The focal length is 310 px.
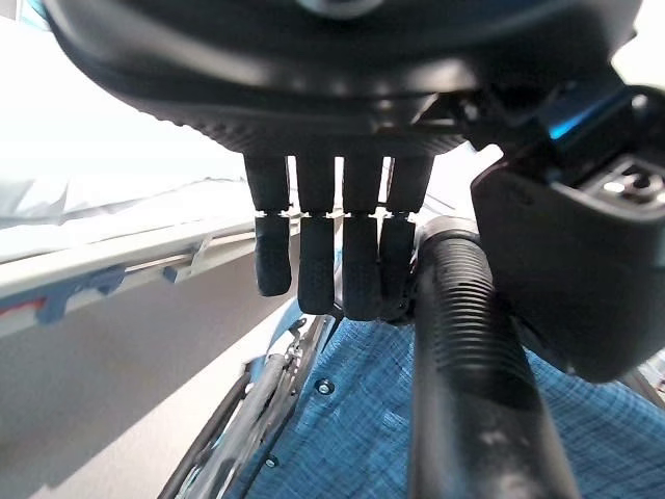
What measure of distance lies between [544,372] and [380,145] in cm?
13.3

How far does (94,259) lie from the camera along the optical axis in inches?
8.80

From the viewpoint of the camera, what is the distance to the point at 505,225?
64 mm

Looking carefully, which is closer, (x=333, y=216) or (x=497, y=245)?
(x=497, y=245)

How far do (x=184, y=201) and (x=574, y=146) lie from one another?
34.0cm

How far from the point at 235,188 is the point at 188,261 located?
122 millimetres

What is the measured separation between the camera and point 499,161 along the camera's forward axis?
6.0 cm

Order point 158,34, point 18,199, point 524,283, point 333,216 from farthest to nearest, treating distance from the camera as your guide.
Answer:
point 18,199 > point 333,216 > point 524,283 > point 158,34

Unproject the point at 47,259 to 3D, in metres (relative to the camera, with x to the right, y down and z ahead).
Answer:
(-0.196, -0.002, 0.204)

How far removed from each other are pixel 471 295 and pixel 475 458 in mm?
37

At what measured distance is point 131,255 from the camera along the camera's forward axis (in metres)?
0.250

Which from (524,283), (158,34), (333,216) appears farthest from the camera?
(333,216)

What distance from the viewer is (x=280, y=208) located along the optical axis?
117 millimetres

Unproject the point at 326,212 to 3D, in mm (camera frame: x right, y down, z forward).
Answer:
(-8, -18, 117)

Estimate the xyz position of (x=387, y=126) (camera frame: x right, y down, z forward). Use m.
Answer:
(0.007, -0.025, 0.058)

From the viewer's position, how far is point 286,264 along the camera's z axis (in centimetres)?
12.6

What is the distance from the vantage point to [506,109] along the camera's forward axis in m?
0.053

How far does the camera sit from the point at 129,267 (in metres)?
0.255

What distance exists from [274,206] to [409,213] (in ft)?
0.161

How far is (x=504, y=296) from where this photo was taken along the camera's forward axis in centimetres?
7.4

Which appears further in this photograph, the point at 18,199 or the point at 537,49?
the point at 18,199

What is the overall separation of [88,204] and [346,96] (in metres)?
0.263

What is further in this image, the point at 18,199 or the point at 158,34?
the point at 18,199
